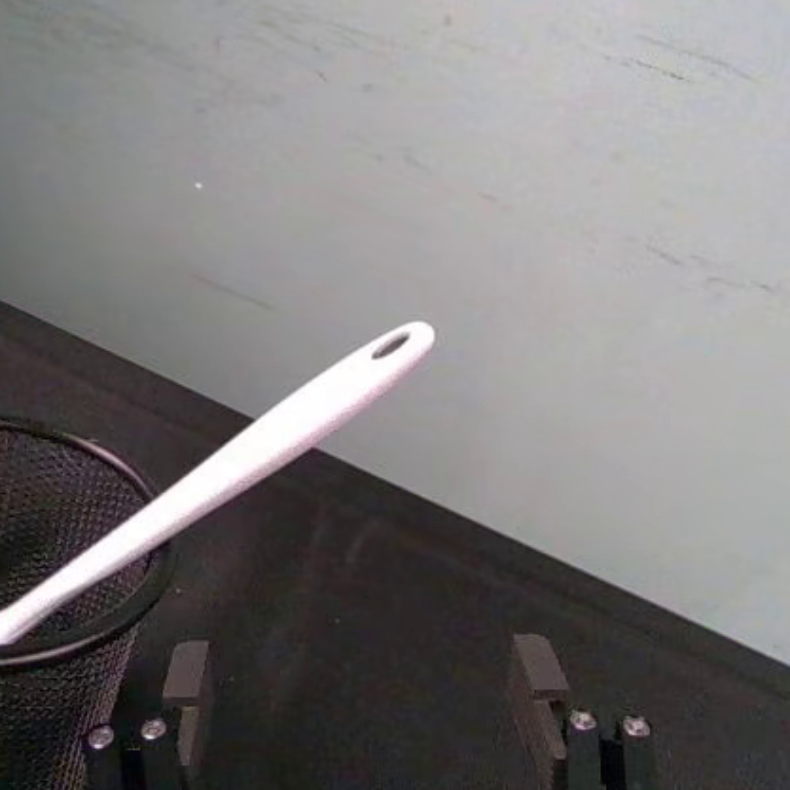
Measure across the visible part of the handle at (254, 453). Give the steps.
Physical size: about 13.4 cm
Opposite edges: (3, 635), (430, 327)
Size in pixels = sqrt((430 - 3)^2 + (635 - 327)^2) = 526 px
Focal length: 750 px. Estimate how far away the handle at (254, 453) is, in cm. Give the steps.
Distance from the camera = focal length * physical size / size in pixels = 750 * 13.4 / 526 = 19.1 cm
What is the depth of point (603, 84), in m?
0.60
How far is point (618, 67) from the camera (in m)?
0.59
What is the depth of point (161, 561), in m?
0.17
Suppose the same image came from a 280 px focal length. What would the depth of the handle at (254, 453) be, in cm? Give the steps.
Distance from the camera = focal length * physical size / size in pixels = 280 * 13.4 / 526 = 7.1 cm
